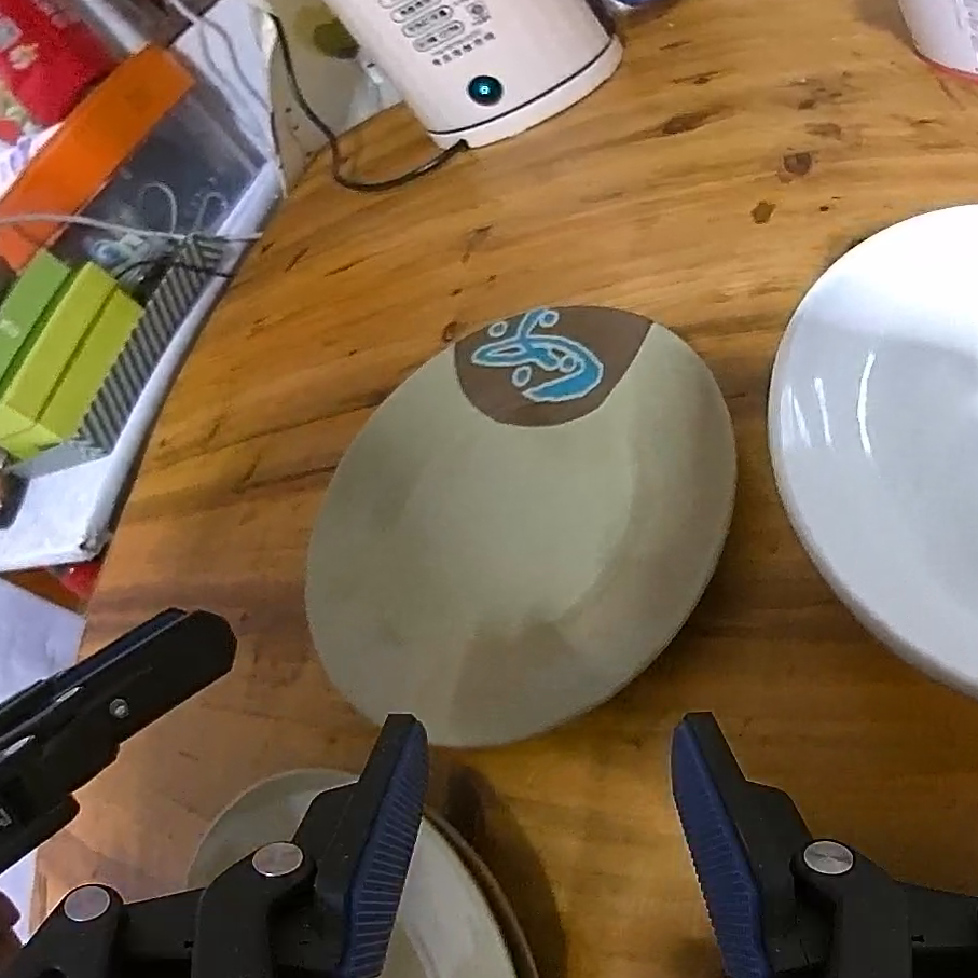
<question>Which is nearest the camera out of the beige plate at (523,528) and the electric kettle at (458,11)?</question>
<answer>The beige plate, by the look of it.</answer>
<question>Would the beige plate at (523,528) go between two walls 32 centimetres apart? (Y/N)</question>
<answer>Y</answer>
<question>Quick check: how far is the beige plate at (523,528) from the electric kettle at (458,11)? A rough figure will do.</question>
<answer>I'd say 30 centimetres.</answer>
